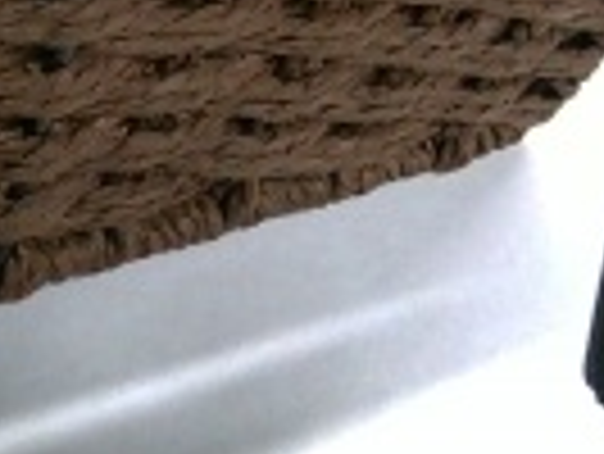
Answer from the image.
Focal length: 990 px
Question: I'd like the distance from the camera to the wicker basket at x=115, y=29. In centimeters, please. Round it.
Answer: 11 centimetres

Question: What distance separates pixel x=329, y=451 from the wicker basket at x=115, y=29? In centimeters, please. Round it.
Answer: 8 centimetres

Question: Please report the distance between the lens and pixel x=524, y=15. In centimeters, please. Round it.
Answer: 17 centimetres

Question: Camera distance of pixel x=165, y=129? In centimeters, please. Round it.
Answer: 14 centimetres

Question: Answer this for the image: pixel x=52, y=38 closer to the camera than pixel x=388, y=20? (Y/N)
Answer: Y

